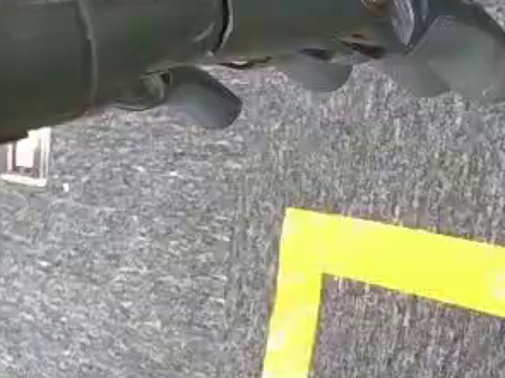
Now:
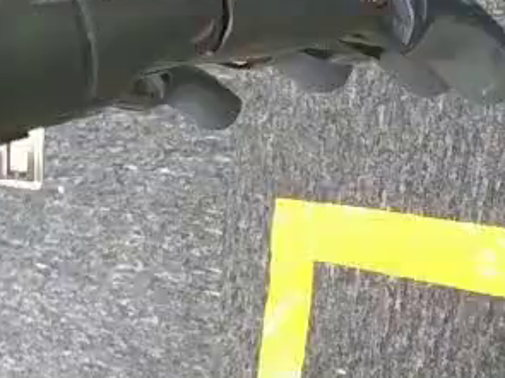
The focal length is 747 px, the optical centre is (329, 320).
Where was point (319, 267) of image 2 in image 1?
[327, 279]
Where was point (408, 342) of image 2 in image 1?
[415, 360]
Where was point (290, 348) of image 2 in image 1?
[294, 359]
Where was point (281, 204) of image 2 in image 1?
[292, 214]
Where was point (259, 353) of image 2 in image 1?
[262, 363]
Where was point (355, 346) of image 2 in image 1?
[361, 361]
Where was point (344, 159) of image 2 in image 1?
[358, 172]
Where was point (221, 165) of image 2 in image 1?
[231, 171]
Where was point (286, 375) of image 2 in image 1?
out of view
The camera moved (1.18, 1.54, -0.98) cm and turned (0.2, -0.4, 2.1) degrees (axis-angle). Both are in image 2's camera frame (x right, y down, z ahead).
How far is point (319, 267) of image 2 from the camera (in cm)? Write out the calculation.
In image 1: (327, 279)
Lens distortion: small
With the camera's turn undone = (327, 279) rotated by (-0.2, 0.4, -2.1) degrees = (331, 282)
Shift in y = 282 - 267 = 15 px
Pixels from centre = 282 - 320 = -38 px
Depth = (focal length * move down - pixels from centre * move ahead) / shift = (747 * 1.54 - (-38) * (-0.98)) / 15 = (1150.38 - 37.24) / 15 = 1113.14 / 15 = 74.2 cm
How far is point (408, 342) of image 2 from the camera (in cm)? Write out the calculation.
In image 1: (415, 360)
Lens distortion: small
With the camera's turn undone = (415, 360) rotated by (-0.2, 0.4, -2.1) degrees = (422, 359)
Shift in y = 359 - 342 = 17 px
Pixels from centre = 359 - 320 = 39 px
Depth = (focal length * move down - pixels from centre * move ahead) / shift = (747 * 1.54 - 39 * (-0.98)) / 17 = (1150.38 - (-38.22)) / 17 = 1188.6 / 17 = 69.9 cm
